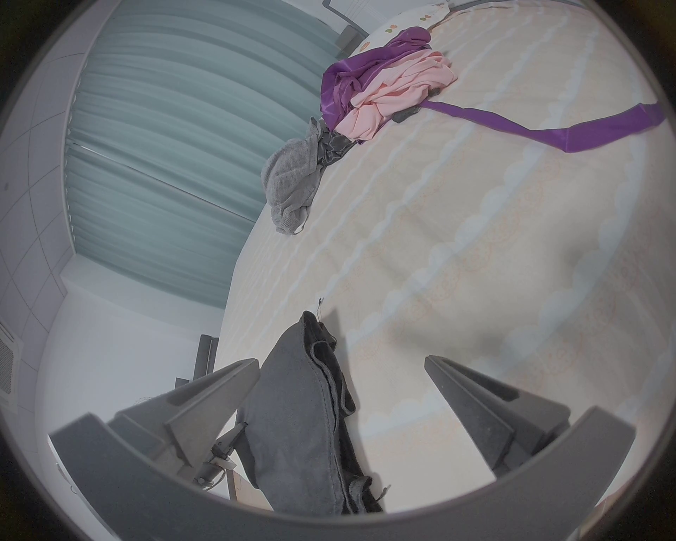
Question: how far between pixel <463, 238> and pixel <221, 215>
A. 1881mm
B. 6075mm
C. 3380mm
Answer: A. 1881mm

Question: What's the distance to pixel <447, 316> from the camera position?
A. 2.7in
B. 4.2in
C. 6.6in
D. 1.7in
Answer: B. 4.2in

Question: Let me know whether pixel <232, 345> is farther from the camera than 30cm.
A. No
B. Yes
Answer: B. Yes

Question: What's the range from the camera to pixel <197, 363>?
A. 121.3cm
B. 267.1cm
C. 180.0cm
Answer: C. 180.0cm

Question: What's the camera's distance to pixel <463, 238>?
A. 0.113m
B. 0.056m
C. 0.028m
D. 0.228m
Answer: A. 0.113m

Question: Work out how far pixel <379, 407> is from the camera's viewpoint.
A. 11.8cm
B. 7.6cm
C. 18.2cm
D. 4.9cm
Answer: A. 11.8cm

